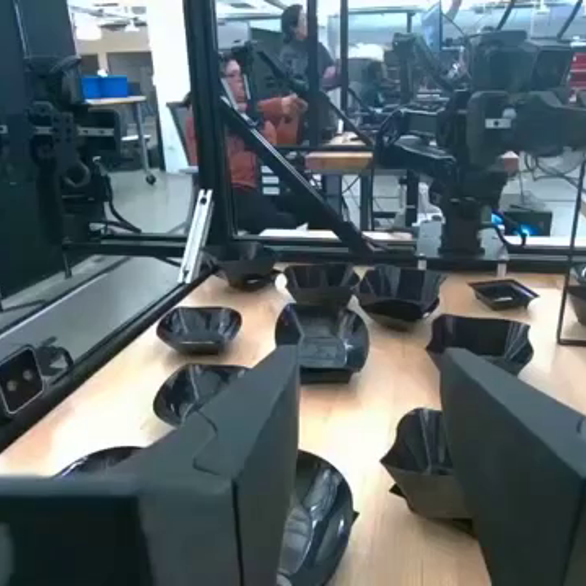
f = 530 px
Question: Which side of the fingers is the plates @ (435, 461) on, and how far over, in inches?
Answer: Around 2.4 inches right.

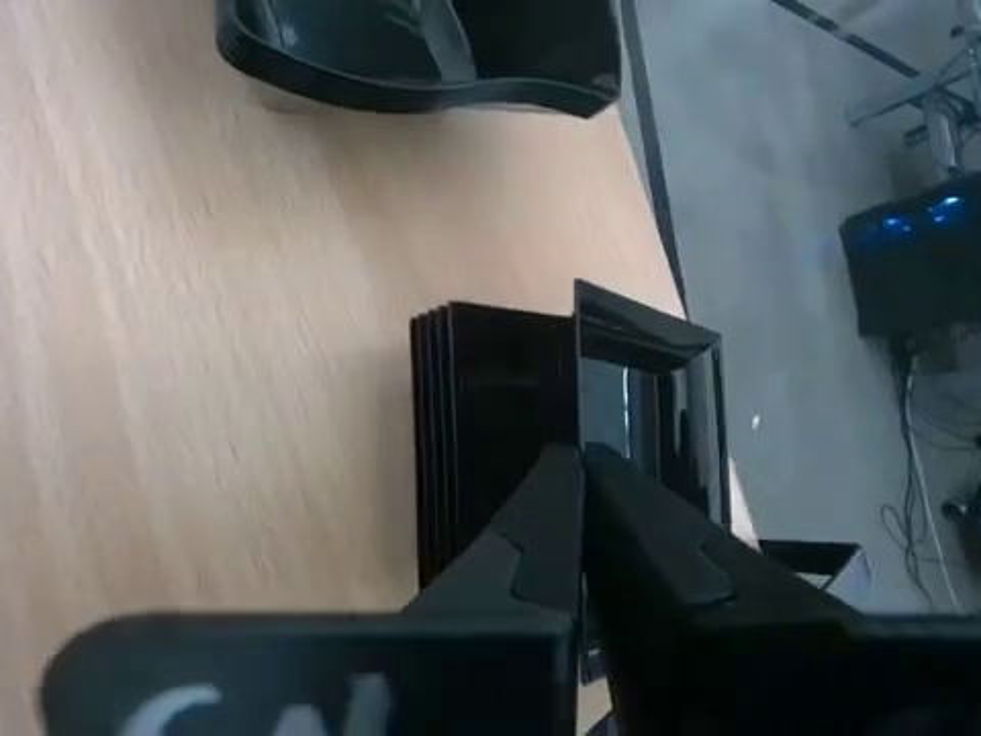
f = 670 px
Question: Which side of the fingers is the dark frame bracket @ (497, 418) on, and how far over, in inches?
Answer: Around 0.5 inches left.

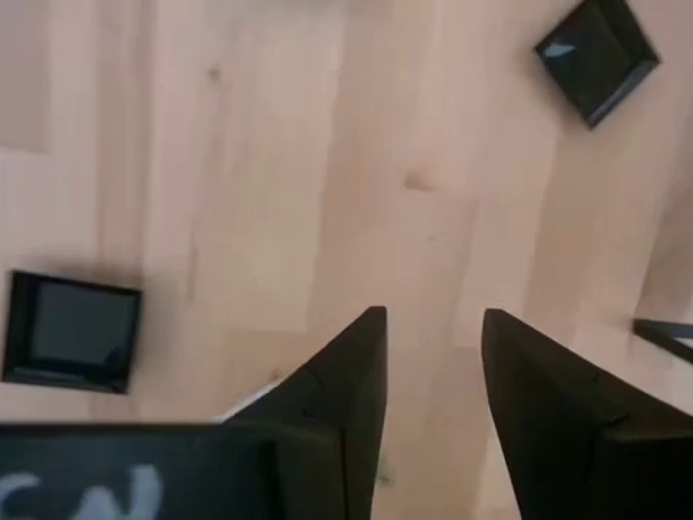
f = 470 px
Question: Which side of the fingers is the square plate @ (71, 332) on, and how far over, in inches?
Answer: Around 7.3 inches left.

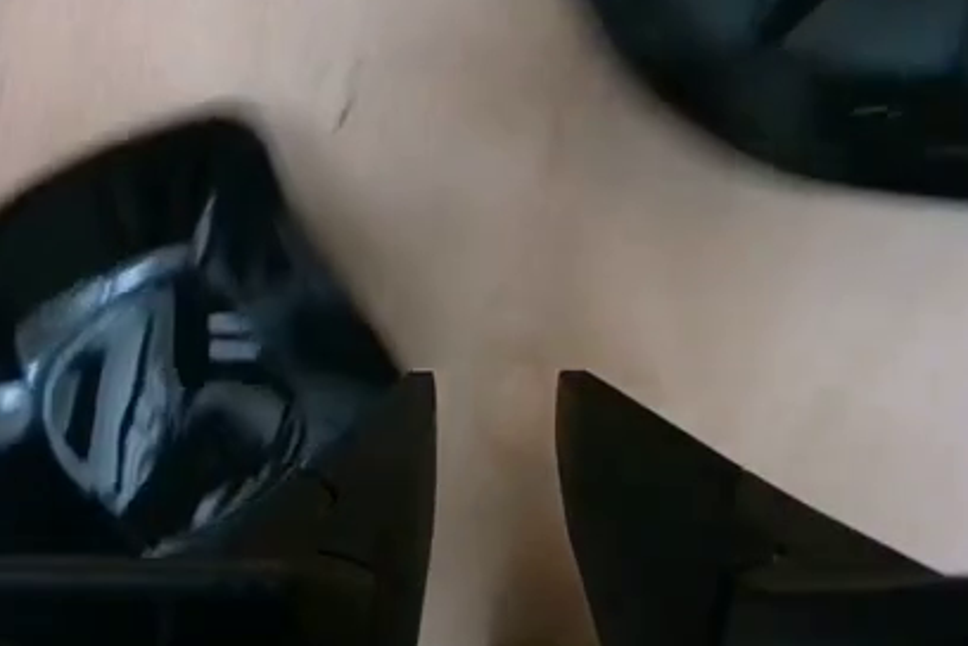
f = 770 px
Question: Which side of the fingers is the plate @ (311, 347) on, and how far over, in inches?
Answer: Around 0.9 inches left.

